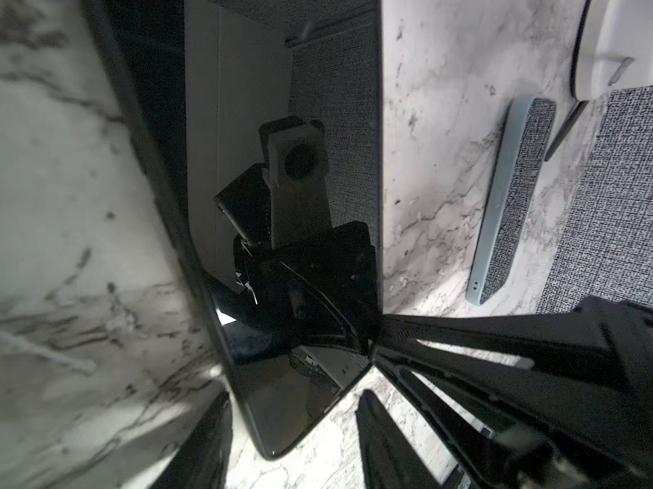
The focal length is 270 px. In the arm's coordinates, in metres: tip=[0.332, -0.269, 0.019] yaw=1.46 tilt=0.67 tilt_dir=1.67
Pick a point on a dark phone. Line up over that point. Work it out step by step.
Dark phone: pixel (287, 389)
Spot straight below the gripper: (268, 385)
Gap right in the image ≈ 0.009 m
Gap up in the image ≈ -0.007 m
Image right, in the arm's axes = (cos(yaw), sin(yaw)) = (cos(1.46), sin(1.46)) = (0.111, 0.994)
Image up, in the arm's axes = (-sin(yaw), cos(yaw)) = (-0.994, 0.111)
Move = gap right × image right + gap up × image up = 0.009 × (0.111, 0.994) + (-0.007) × (-0.994, 0.111) = (0.008, 0.008) m
Target = tip + move = (0.332, -0.269) + (0.008, 0.008) = (0.340, -0.261) m
Length of the move = √(0.008² + 0.008²) = 0.011 m
Lined up to begin with (within 0.02 m)? 0.011 < 0.02, so yes
